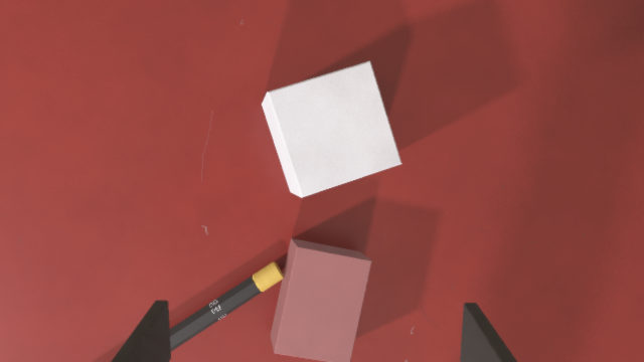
Want to know: the pencil at (224, 305) or the cube at (330, 130), nearer the gripper tips?
=> the cube
From the jaws, how far left or right is the spot at (448, 50)?
=> right 0.071 m
Hey, is the hand aimed at the block at (320, 302) to within about 0.024 m?
=> nope
What's the left/right, up/down, in/out move that gets the jaws onto the spot at (104, 192)?
=> left 0.105 m, up 0.014 m, forward 0.119 m
How far do you have to raise or lower the gripper, in its own frame, to point straight at the spot at (448, 50)?
=> up 0.083 m
